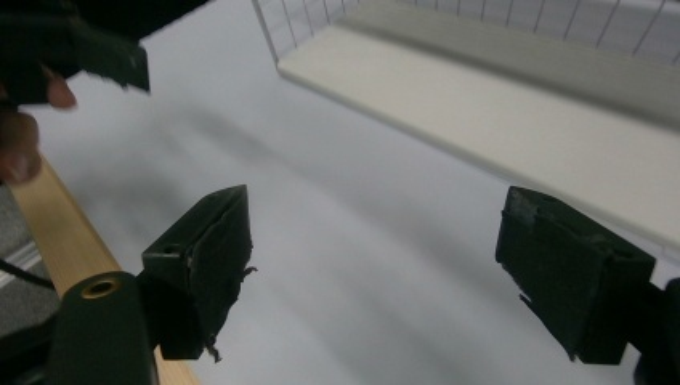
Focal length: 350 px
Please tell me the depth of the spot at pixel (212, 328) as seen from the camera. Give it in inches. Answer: I'd say 2.9 inches.
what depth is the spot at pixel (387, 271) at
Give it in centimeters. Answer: The camera is 21.4 centimeters from the spot at pixel (387, 271).
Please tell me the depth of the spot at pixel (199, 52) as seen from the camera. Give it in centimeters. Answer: 41.6 centimeters from the camera.
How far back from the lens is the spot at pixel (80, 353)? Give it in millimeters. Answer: I'd estimate 48 millimeters.
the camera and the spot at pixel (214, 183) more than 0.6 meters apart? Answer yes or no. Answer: no
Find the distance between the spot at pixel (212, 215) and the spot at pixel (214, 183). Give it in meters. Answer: Roughly 0.220 meters in a straight line.
